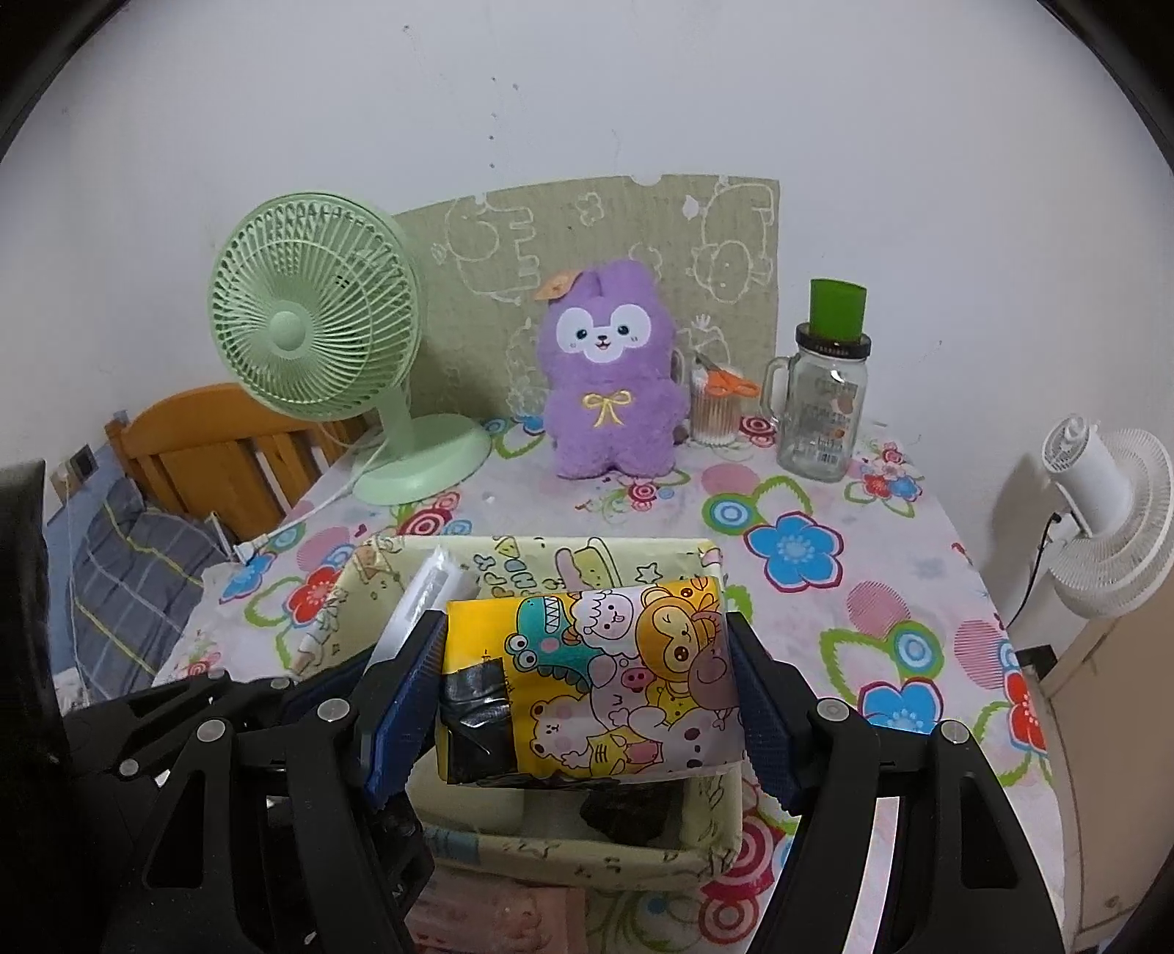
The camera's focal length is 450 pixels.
Measured from the camera, what are the coordinates of the yellow cartoon-print soft pack along x right, y up, z backward? Please use centimeters.
[0.8, -4.2, -10.1]

I need the 3D location of the purple plush toy in the camera's coordinate frame (x right, y up, z backward). What is it in centimeters?
[2.0, 15.1, -39.9]

Roughly where is the green desk fan relative to the camera, in centimeters? Use x right, y up, z backward for the axes and give x, y, z.
[-20.5, 15.8, -27.5]

